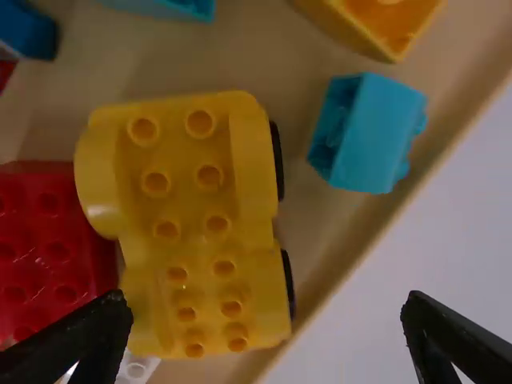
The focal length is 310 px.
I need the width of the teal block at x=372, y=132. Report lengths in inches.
Around 1.3 in
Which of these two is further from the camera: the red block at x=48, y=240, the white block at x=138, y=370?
The white block
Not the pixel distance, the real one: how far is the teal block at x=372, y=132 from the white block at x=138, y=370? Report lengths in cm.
Around 13.7 cm
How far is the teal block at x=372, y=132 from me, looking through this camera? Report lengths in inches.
Around 3.4 in
